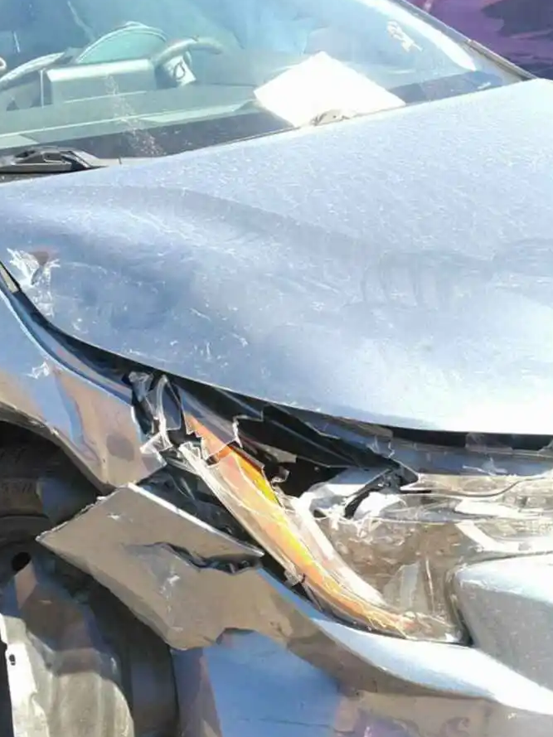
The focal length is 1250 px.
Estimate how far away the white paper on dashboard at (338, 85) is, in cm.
267.8
